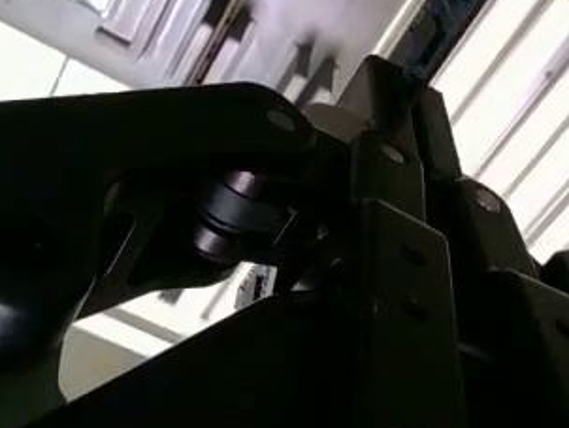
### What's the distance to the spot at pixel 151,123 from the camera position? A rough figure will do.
10 centimetres

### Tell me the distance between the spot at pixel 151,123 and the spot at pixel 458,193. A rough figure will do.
5 centimetres

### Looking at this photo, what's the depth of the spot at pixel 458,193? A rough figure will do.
12 centimetres

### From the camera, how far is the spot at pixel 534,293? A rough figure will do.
9 centimetres

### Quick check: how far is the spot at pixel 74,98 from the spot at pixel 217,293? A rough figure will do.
26 centimetres

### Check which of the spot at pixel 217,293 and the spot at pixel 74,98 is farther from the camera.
The spot at pixel 217,293

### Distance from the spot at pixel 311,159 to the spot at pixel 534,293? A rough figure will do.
4 centimetres

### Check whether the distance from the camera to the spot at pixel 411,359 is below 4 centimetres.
No

